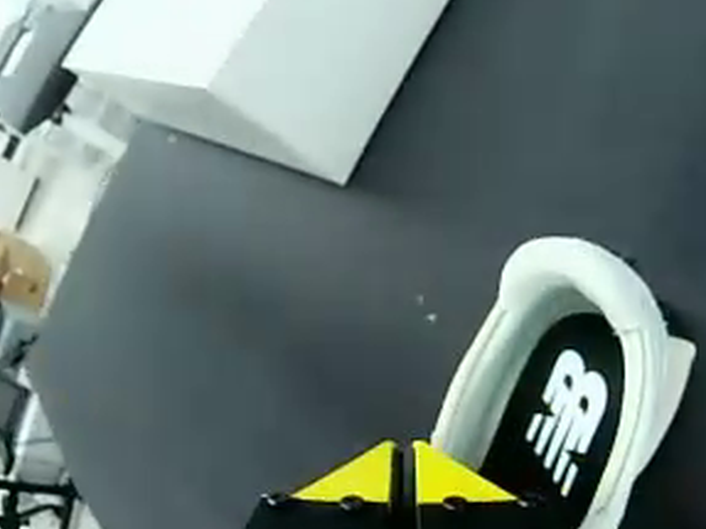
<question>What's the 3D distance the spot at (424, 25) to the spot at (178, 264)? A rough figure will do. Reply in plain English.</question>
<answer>Best guess: 30 centimetres.</answer>
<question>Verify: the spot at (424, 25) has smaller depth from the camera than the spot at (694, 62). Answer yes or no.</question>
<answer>no</answer>
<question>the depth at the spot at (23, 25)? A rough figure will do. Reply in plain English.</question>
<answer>That's 192 centimetres.</answer>
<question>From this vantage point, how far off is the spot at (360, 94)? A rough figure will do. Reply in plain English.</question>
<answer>Close to 36 centimetres.</answer>
